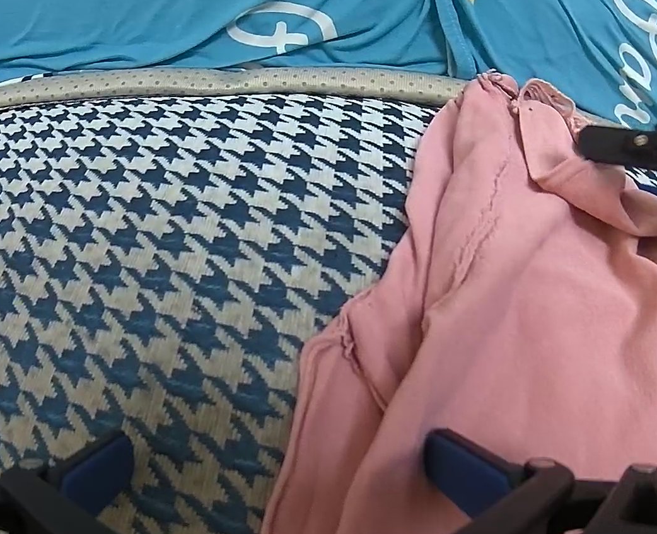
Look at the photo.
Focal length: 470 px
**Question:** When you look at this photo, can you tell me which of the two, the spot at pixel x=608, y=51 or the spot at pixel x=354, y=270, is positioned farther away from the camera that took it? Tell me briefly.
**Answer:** The spot at pixel x=608, y=51, by depth.

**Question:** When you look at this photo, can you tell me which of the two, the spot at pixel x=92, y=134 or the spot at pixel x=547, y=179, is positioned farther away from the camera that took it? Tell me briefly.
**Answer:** The spot at pixel x=92, y=134, by depth.

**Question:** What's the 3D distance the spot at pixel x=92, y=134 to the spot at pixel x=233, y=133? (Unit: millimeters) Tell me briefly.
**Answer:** It's about 90 millimetres.

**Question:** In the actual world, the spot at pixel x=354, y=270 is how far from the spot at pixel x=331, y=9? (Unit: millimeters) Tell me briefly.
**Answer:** My estimate is 203 millimetres.

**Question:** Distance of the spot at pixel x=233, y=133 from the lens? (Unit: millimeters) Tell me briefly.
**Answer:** I'd estimate 253 millimetres.

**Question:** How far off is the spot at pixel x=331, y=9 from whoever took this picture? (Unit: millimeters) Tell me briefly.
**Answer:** Around 287 millimetres.

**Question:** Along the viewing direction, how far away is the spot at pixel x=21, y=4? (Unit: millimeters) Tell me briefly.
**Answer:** The camera is 277 millimetres from the spot at pixel x=21, y=4.

